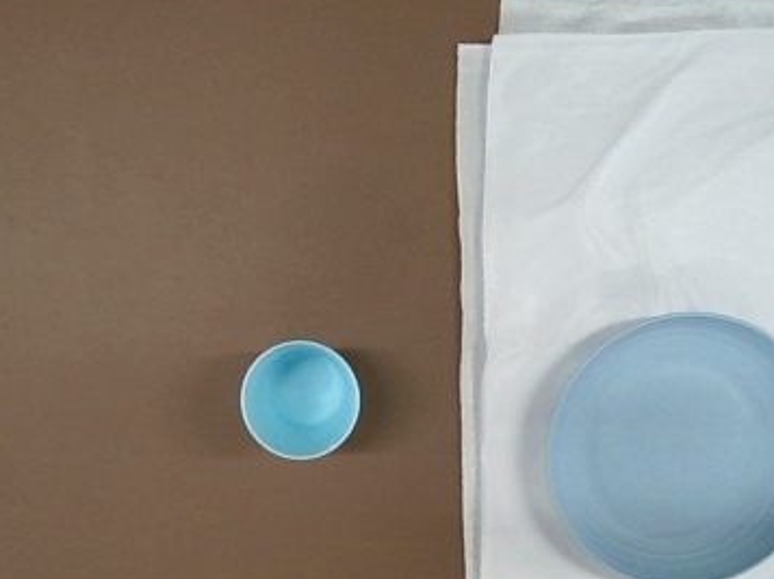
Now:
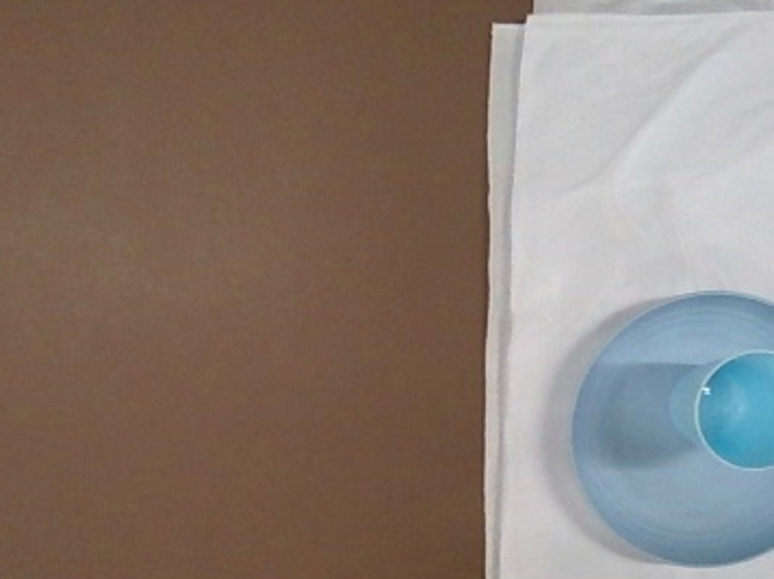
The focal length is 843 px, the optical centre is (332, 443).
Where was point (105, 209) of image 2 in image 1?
[68, 240]
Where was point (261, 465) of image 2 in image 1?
[237, 497]
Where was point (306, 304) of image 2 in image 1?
[278, 333]
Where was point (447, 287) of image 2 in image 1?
[420, 312]
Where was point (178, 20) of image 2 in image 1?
[138, 46]
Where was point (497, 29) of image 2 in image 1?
[463, 49]
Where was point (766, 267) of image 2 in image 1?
[738, 286]
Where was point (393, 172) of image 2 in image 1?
[362, 197]
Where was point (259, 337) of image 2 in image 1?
[230, 367]
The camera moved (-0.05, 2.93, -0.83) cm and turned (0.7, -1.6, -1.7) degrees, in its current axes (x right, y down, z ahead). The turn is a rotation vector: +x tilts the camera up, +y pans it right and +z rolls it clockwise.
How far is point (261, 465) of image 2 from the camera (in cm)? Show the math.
Same point in image 1: (237, 497)
Lens distortion: small
Corrected for the turn = (237, 497) rotated by (-0.7, 1.6, 1.7) degrees = (259, 505)
Disparity in y = 505 - 465 = 40 px
Pixels from centre = 505 - 443 = 62 px
Depth = (focal length · move down - pixels from centre · move ahead) / disparity = (843 · 2.93 - 62 · (-0.83)) / 40 = (2469.99 - (-51.46)) / 40 = 2521.45 / 40 = 63.0 cm
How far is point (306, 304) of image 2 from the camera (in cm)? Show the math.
Same point in image 1: (278, 333)
Lens distortion: small
Corrected for the turn = (278, 333) rotated by (-0.7, 1.6, 1.7) degrees = (305, 342)
Disparity in y = 342 - 304 = 38 px
Pixels from centre = 342 - 443 = -101 px
Depth = (focal length · move down - pixels from centre · move ahead) / disparity = (843 · 2.93 - (-101) · (-0.83)) / 38 = (2469.99 - 83.83) / 38 = 2386.16 / 38 = 62.8 cm
